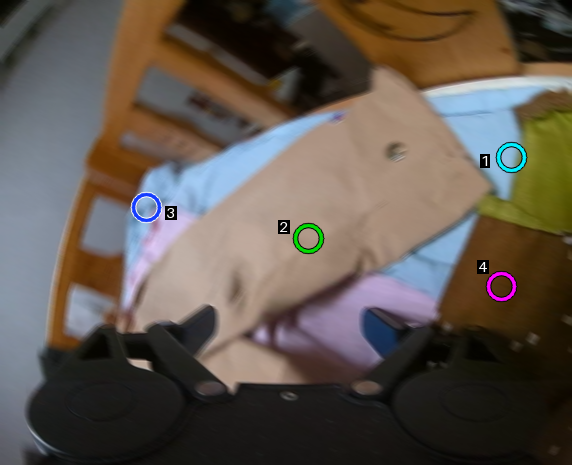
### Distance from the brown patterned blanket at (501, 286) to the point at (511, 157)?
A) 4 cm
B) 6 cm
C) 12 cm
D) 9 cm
D) 9 cm

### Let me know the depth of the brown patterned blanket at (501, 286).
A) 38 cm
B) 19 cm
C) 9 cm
C) 9 cm

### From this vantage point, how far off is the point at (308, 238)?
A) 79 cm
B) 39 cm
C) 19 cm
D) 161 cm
C) 19 cm

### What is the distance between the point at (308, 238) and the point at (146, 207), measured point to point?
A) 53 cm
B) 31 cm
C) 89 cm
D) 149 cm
A) 53 cm

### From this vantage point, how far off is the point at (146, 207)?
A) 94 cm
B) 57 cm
B) 57 cm

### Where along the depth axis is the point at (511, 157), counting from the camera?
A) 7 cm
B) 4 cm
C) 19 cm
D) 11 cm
D) 11 cm

